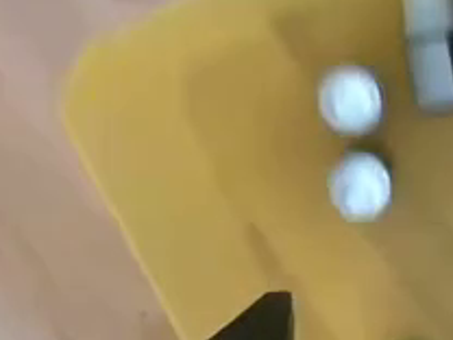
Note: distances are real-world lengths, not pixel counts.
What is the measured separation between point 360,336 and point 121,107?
4.52 inches

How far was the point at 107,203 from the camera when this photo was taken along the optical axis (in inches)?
10.27

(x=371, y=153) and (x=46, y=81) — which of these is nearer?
(x=371, y=153)

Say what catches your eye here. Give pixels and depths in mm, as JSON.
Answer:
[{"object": "yellow tray", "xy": [168, 83], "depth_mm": 247}]

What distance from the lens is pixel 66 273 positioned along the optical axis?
0.269m

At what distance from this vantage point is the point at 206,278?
0.836ft

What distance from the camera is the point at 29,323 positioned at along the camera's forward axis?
0.907ft

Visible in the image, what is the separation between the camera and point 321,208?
0.789 ft

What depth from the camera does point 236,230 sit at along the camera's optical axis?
9.82 inches

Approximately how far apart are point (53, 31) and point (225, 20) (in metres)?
0.060

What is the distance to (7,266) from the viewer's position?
0.274 m

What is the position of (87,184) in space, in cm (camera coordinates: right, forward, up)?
(-4.8, 26.1, -0.5)

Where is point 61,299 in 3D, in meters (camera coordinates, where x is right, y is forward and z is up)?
(-0.059, 0.271, -0.048)

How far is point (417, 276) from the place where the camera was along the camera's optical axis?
0.773ft

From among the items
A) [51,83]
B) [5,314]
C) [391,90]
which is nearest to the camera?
[391,90]

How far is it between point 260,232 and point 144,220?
0.136 feet

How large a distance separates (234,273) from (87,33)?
96mm

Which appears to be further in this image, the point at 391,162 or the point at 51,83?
the point at 51,83
